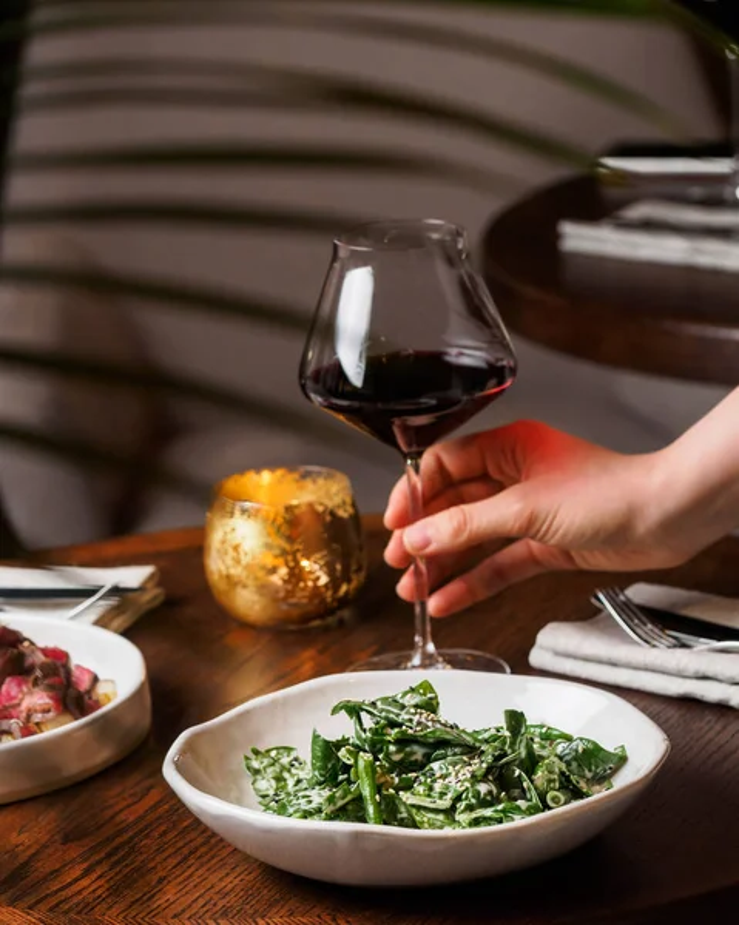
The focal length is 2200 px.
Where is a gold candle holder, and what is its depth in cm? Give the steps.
Pixel: (284, 546)
Endpoints: (269, 628), (300, 467)
Size in pixels = √((300 - 269)² + (628 - 467)²) = 164 px
True size ≈ 9.1 cm
Distance from the camera = focal length × true size / size in pixels = 2200 × 9.1 / 164 = 122.1 cm
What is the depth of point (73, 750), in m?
1.044
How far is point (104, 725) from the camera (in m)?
1.057
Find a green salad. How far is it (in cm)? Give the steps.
Pixel: (429, 770)
Endpoints: (247, 770), (624, 760)
Size in pixels = √((624 - 247)² + (770 - 760)²) = 377 px
True size ≈ 16.5 cm
Distance from the camera = focal length × true size / size in pixels = 2200 × 16.5 / 377 = 96.3 cm
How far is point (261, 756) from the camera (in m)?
1.013
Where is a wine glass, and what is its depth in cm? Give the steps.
Pixel: (408, 364)
Endpoints: (395, 222), (432, 666)
Size in pixels = √((432 - 395)² + (666 - 222)²) = 446 px
True size ≈ 23.2 cm
Distance from the camera = focal length × true size / size in pixels = 2200 × 23.2 / 446 = 114.4 cm
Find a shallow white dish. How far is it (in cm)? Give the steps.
Pixel: (395, 847)
Endpoints: (173, 787), (664, 759)
Size in pixels = √((664 - 173)² + (787 - 759)²) = 492 px
True size ≈ 21.3 cm
Distance from the camera = focal length × true size / size in pixels = 2200 × 21.3 / 492 = 95.2 cm
